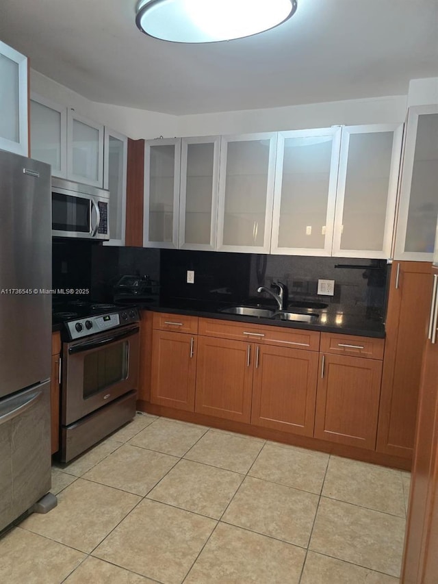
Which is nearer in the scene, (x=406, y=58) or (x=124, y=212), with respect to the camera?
(x=406, y=58)

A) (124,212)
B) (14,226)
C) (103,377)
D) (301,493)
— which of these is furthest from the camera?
(124,212)

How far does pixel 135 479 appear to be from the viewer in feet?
7.54

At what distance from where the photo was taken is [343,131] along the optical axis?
105 inches

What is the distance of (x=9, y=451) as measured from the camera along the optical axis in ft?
5.90

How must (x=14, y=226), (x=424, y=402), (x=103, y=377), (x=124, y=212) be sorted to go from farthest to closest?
(x=124, y=212), (x=103, y=377), (x=14, y=226), (x=424, y=402)

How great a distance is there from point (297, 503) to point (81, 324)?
160cm

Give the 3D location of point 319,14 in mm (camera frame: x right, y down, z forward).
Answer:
(480, -1326, 1886)

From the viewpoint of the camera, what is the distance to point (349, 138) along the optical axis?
2.67m

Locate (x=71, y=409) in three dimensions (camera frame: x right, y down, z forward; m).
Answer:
(-0.89, 0.71, 2.38)

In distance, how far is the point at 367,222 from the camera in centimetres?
268

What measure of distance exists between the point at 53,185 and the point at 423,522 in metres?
2.44

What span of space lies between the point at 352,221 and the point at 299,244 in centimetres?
39

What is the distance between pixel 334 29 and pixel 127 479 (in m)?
2.69

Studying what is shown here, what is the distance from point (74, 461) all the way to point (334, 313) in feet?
6.77

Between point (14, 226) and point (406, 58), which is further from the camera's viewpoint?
point (406, 58)

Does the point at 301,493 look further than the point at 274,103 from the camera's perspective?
No

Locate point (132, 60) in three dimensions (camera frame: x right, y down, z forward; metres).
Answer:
(-0.54, -1.44, 2.45)

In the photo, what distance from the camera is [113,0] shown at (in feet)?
6.02

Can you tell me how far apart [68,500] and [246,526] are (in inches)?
37.5

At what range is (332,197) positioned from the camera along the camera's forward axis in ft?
9.02

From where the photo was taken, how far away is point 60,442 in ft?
7.73

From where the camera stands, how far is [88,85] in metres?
2.90
